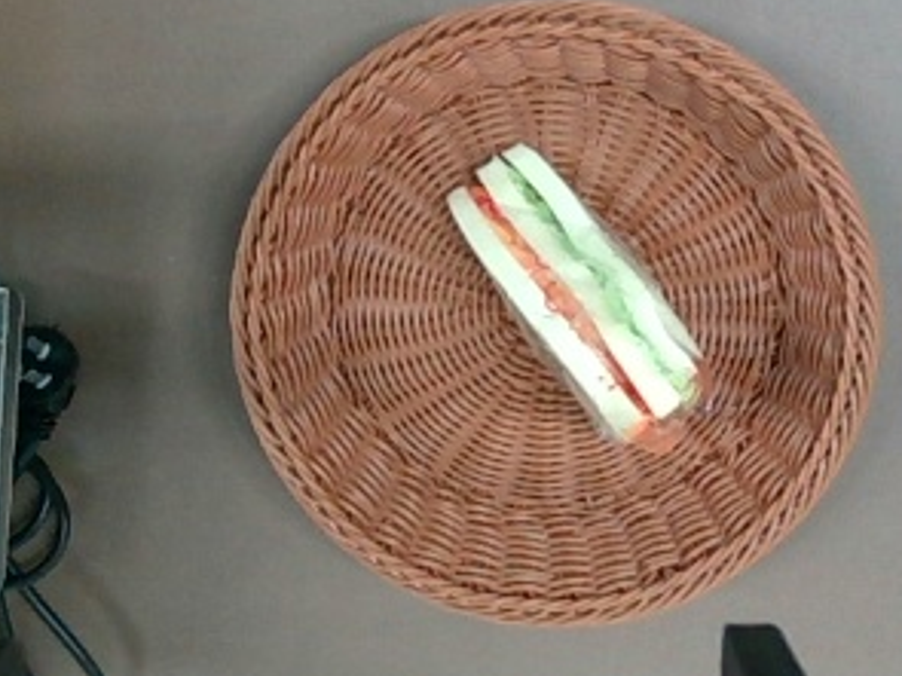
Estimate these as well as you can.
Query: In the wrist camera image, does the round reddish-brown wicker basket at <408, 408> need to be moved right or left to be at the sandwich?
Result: right
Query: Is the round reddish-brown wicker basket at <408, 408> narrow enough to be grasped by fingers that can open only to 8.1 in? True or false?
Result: False
